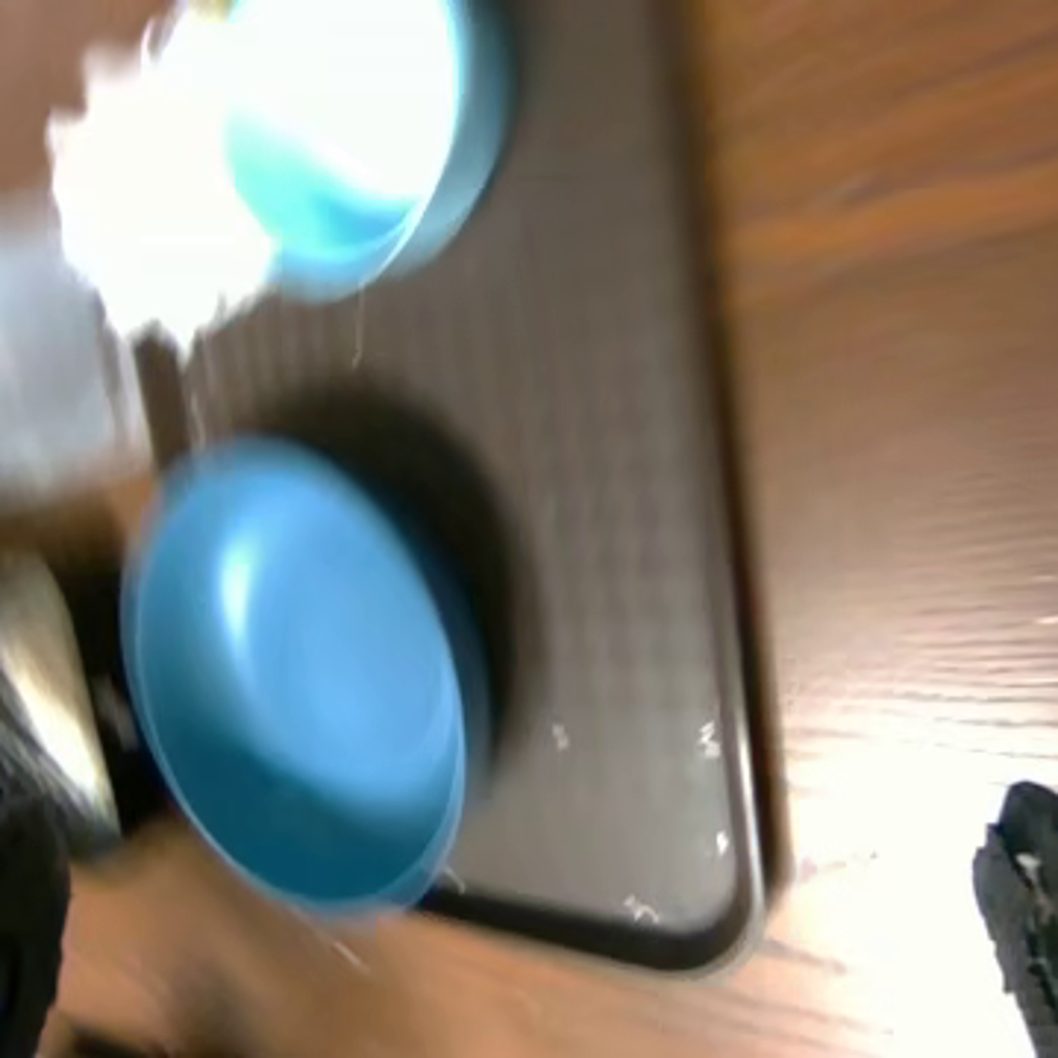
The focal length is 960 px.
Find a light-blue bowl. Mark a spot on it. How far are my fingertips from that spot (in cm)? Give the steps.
Where the fingertips would meet: at (506, 875), depth ≈ 9.5 cm
Light-blue bowl: at (304, 680), depth ≈ 45.9 cm
Forward = object depth - fingertip depth = 45.9 - 9.5 = 36.4 cm
Right of the fingertips ≈ -9.8 cm
Down from the fingertips ≈ 4.0 cm
Total distance = √(forward² + right² + down²) = √(36.4² + (-9.8)² + 4.0²) = 37.9 cm
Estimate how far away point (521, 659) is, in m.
0.390
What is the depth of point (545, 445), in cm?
36.6
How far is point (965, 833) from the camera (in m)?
0.305
